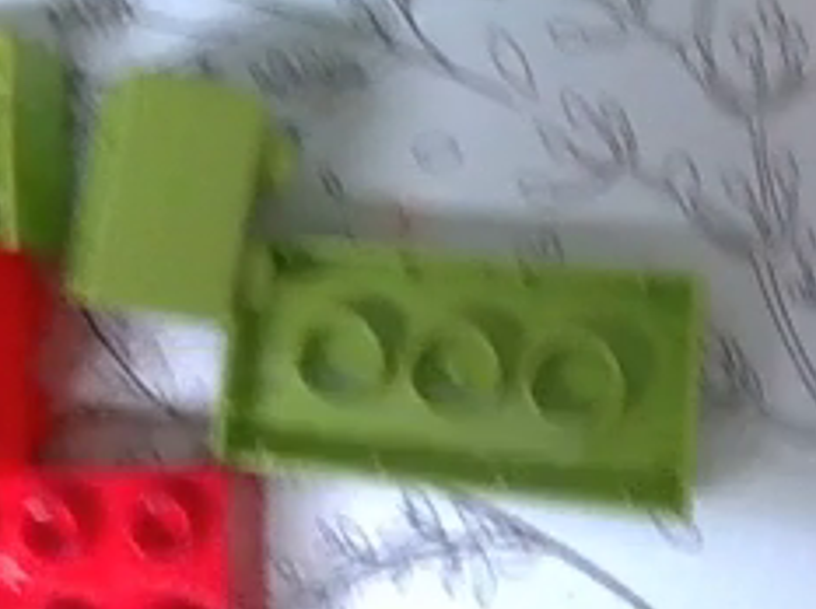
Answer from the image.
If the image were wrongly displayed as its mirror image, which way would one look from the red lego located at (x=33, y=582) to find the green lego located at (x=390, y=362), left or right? Left.
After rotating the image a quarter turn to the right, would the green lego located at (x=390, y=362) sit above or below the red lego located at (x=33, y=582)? Below.
